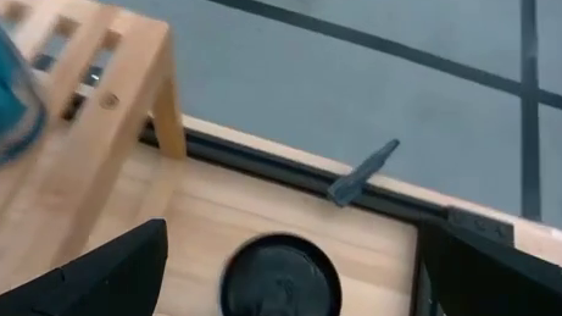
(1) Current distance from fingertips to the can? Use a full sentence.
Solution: The gap from the gripper tips to the can is around 86 mm.
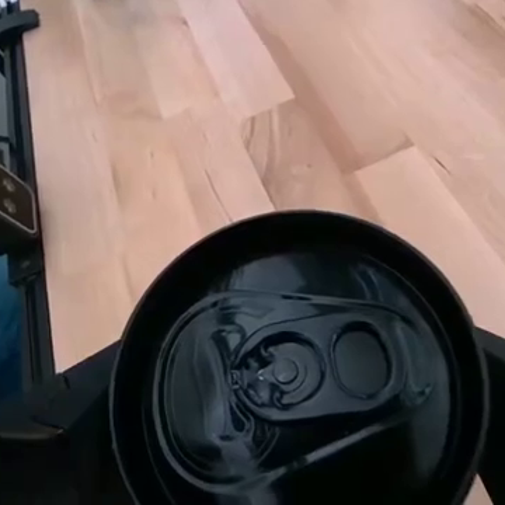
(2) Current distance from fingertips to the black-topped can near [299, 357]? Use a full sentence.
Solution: The gap from the gripper tips to the black-topped can near [299, 357] is around 29 mm.
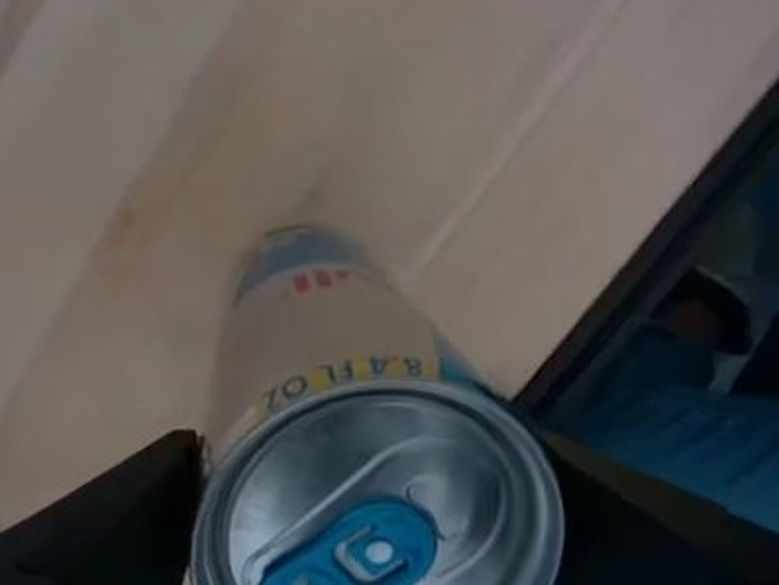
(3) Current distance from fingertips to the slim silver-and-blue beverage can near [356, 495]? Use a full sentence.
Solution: The gap from the gripper tips to the slim silver-and-blue beverage can near [356, 495] is around 23 mm.
